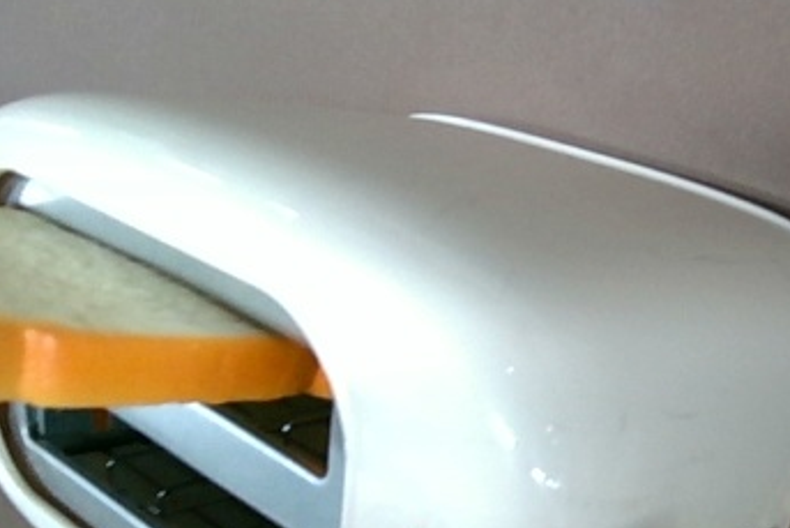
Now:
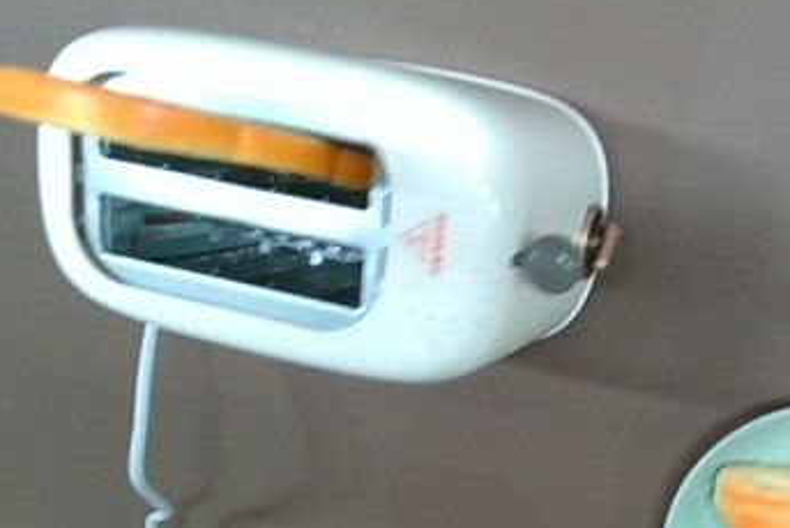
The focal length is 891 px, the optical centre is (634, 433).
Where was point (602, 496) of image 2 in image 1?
out of view
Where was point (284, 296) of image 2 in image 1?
out of view
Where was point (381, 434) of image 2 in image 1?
out of view
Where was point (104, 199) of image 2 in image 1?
hidden
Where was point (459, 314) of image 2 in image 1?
out of view
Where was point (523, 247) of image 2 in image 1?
out of view
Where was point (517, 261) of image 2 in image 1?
out of view
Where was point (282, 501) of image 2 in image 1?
out of view
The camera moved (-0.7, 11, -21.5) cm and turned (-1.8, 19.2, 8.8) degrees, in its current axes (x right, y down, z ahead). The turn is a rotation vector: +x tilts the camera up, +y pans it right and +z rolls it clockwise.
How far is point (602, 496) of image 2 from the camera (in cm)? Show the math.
Match in image 1: out of view, so can't triangulate
Estimated depth ≈ 55.1 cm
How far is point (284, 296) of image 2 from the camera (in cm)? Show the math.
Match in image 1: out of view, so can't triangulate
Estimated depth ≈ 38.5 cm
